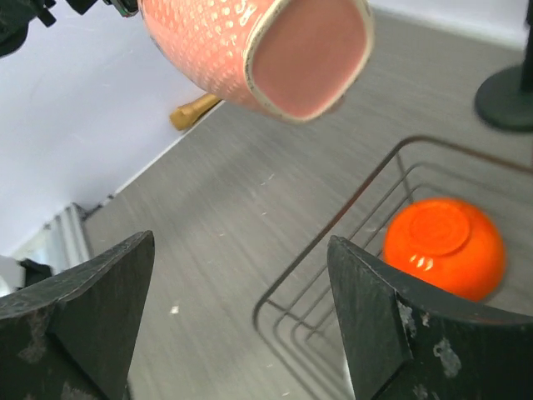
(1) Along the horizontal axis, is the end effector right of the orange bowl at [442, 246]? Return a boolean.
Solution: False
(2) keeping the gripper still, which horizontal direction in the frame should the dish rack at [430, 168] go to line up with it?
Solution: Left.
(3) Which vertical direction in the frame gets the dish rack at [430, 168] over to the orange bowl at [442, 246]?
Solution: Down.
